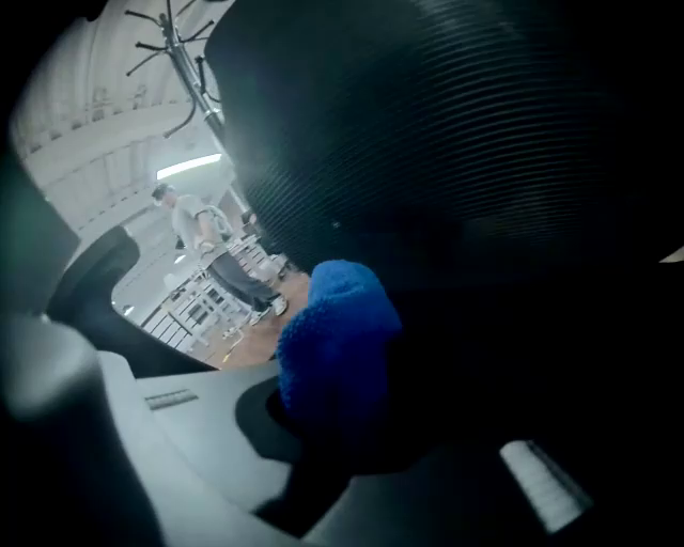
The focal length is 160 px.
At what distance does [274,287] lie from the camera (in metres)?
2.052

